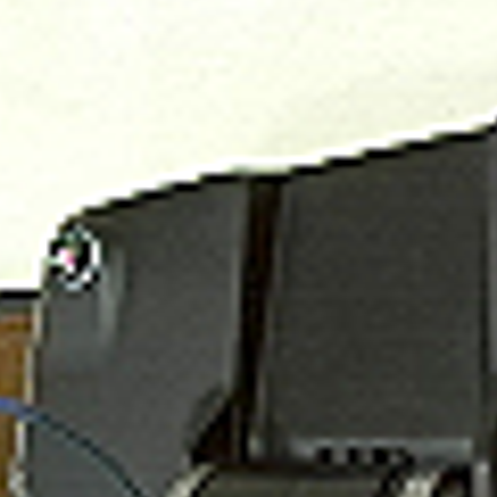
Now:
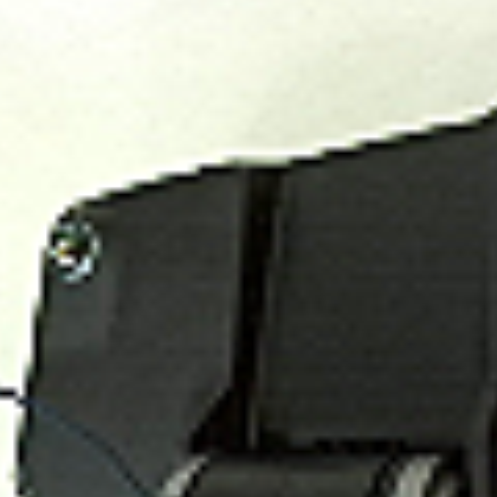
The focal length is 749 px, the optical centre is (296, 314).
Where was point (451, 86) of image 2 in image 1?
[453, 96]
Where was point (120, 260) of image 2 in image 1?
[121, 269]
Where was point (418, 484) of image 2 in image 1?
[423, 493]
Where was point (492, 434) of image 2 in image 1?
[495, 443]
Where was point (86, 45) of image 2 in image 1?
[90, 55]
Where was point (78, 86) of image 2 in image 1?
[81, 96]
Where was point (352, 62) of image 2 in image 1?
[354, 71]
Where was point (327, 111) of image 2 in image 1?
[329, 121]
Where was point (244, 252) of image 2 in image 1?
[246, 260]
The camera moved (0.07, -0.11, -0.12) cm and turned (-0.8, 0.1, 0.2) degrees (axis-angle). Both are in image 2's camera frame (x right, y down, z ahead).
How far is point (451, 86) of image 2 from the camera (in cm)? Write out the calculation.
In image 1: (453, 96)
Lens distortion: small
With the camera's turn undone = (453, 96) rotated by (0.8, -0.1, -0.2) degrees = (452, 84)
Parallax in y = 84 - 86 = -2 px, too small to triangulate
Depth by eye: about 81.2 cm
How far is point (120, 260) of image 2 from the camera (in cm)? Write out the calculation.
In image 1: (121, 269)
Lens distortion: small
With the camera's turn undone = (121, 269) rotated by (0.8, -0.1, -0.2) degrees = (119, 259)
Parallax in x = 119 - 120 = -1 px, too small to triangulate
Depth by eye: about 64.7 cm
